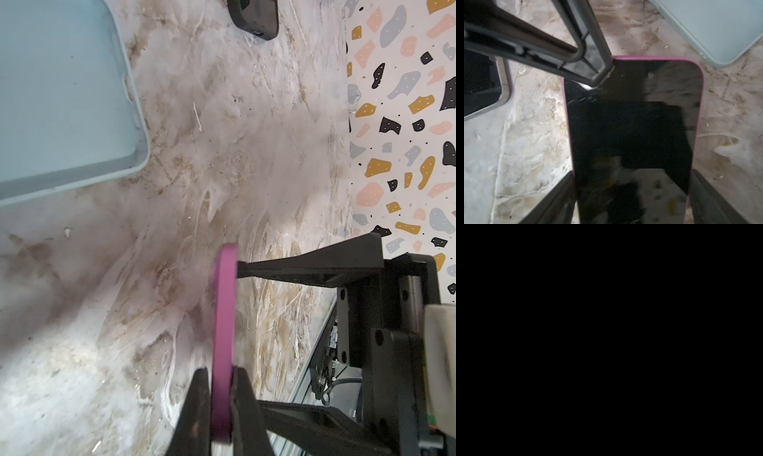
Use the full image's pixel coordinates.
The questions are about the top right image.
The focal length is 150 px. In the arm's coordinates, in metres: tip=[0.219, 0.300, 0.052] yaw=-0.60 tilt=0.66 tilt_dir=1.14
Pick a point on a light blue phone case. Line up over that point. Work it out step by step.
Light blue phone case: at (709, 6)
Where the gripper would land: (631, 178)
Gap right in the image ≈ 0.072 m
Gap up in the image ≈ 0.135 m
Image right, in the arm's axes = (cos(yaw), sin(yaw)) = (cos(-0.60), sin(-0.60)) = (0.825, -0.565)
Image up, in the arm's axes = (-sin(yaw), cos(yaw)) = (0.565, 0.825)
Move = gap right × image right + gap up × image up = 0.072 × (0.825, -0.565) + 0.135 × (0.565, 0.825) = (0.136, 0.071) m
Goal = tip + move = (0.219, 0.300) + (0.136, 0.071) = (0.355, 0.371) m
Distance to move = √(0.136² + 0.071²) = 0.153 m
Lined up before the move (within 0.02 m)? 0.153 ≥ 0.02, so no
